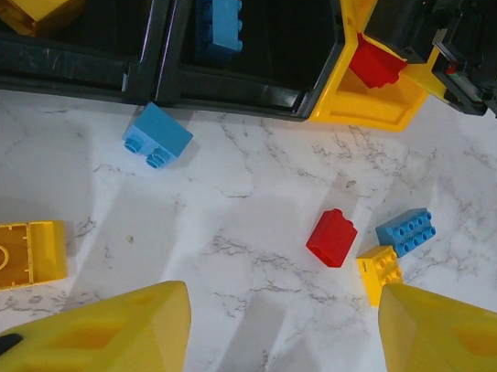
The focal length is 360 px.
* **sideways alignment to the blue lego at pixel (156, 136):** Left 77 mm.
* **remaining TCP advance to the red lego at pixel (330, 241):** 169 mm.
* **depth at the small yellow block at pixel (379, 268):** 317 mm.
* **the red lego at pixel (330, 241) offset from gripper (L/R):** Right 37 mm.
* **the blue lego at pixel (156, 136) distance along gripper axis:** 128 mm.
